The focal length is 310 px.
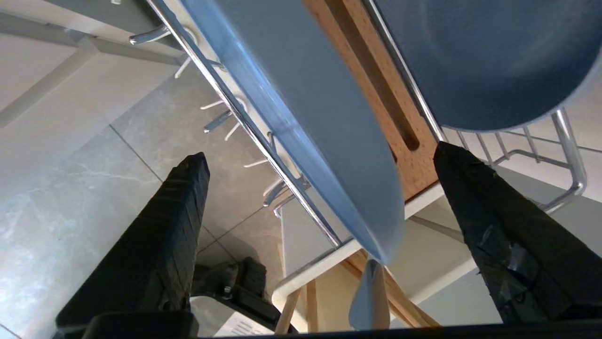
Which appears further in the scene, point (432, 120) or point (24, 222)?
point (24, 222)

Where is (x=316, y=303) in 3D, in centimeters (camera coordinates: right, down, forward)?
(1.1, 9.5, 22.2)

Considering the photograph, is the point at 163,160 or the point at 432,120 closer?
the point at 432,120

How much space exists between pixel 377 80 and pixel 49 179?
0.892 metres

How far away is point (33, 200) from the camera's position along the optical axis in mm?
766

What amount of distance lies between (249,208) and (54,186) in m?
0.488

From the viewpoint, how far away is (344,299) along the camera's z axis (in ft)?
0.726

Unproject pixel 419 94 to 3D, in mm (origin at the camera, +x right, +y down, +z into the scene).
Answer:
(65, -43, 167)

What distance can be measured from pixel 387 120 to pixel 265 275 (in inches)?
31.19

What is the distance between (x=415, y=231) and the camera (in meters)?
0.236

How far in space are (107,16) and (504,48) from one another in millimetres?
373

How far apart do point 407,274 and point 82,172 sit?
823mm

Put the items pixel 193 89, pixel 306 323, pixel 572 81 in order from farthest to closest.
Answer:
pixel 193 89 → pixel 306 323 → pixel 572 81

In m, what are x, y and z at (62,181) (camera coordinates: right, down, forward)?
(-0.594, 0.020, 0.756)

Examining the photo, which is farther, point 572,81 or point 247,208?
point 247,208

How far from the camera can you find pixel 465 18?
0.555ft

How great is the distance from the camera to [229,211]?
0.824m

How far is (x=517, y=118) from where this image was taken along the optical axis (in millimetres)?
146

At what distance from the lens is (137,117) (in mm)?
721

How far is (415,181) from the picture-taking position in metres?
0.181

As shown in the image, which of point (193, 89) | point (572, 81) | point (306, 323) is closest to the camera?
point (572, 81)

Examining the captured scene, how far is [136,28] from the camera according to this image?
398 mm

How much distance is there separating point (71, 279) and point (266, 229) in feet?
1.852
